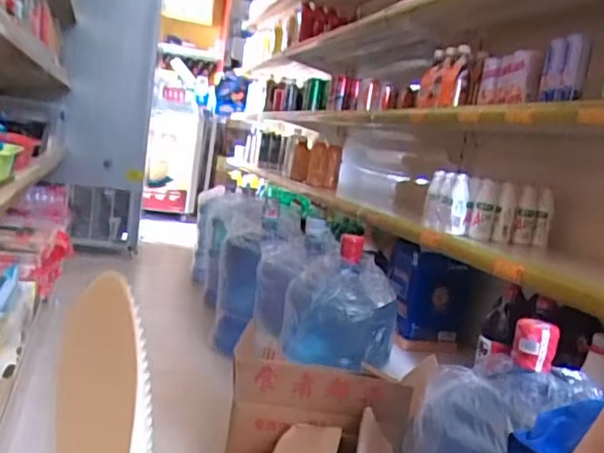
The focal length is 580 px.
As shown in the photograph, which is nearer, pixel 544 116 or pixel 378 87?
pixel 544 116

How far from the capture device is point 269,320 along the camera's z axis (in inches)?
66.86

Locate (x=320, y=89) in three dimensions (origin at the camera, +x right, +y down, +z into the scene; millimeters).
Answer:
(90, -628, 2683)

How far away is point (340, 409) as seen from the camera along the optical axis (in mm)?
1096

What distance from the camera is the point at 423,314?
1.727 m

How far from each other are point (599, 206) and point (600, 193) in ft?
0.115

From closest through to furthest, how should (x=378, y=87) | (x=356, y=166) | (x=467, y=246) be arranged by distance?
(x=467, y=246) < (x=378, y=87) < (x=356, y=166)

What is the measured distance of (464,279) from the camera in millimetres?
1716

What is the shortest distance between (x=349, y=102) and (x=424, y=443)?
5.985ft

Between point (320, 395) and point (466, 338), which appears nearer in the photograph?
point (320, 395)

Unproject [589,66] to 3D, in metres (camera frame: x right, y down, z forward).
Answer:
(0.549, -0.305, 1.075)

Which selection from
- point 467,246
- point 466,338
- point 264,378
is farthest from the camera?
point 466,338

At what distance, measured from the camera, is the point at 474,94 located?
4.736ft

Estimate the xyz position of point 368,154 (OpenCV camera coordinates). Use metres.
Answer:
(0.338, -0.364, 2.936)

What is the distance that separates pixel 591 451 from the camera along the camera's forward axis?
29.2 cm

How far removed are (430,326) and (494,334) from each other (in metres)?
0.589

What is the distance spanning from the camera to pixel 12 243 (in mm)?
1870

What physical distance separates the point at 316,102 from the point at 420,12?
123.6 centimetres

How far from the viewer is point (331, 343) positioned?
1.364 meters

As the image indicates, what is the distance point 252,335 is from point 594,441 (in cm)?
142.7

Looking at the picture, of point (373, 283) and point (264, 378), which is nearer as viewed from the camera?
point (264, 378)

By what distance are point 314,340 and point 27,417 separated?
84.9 centimetres

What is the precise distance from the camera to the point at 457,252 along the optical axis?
4.356 ft
